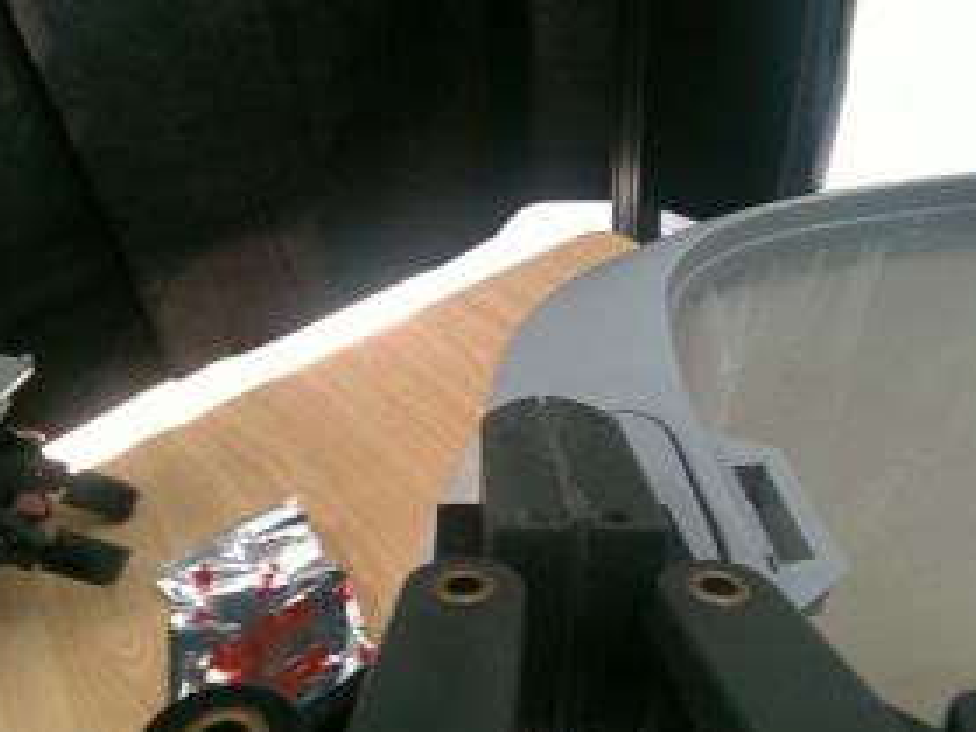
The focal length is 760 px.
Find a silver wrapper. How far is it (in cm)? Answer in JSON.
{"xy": [264, 614], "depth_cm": 40.5}
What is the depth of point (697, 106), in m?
1.50
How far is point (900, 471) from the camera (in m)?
0.23
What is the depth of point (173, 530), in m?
0.47
